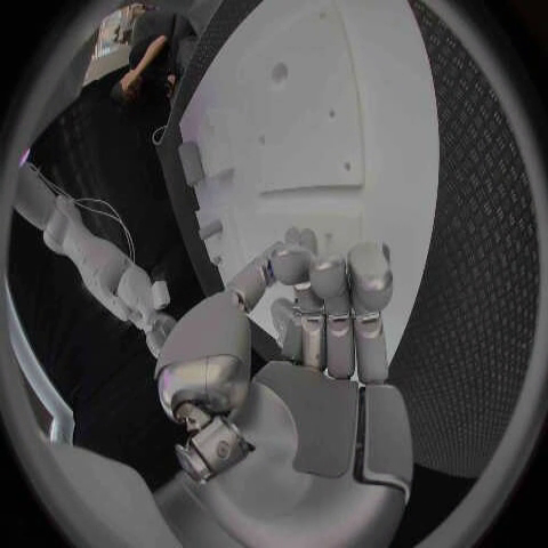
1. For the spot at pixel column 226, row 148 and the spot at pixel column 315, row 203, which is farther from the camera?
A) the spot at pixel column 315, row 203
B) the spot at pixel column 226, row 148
B
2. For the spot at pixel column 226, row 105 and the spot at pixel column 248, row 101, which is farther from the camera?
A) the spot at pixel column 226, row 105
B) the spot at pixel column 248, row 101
A
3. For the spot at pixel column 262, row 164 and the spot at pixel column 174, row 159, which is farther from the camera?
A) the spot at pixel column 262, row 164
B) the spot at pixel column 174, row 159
B
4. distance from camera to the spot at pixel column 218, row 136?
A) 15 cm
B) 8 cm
A
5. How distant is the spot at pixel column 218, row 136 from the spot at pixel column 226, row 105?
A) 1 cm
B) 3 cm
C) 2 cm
B
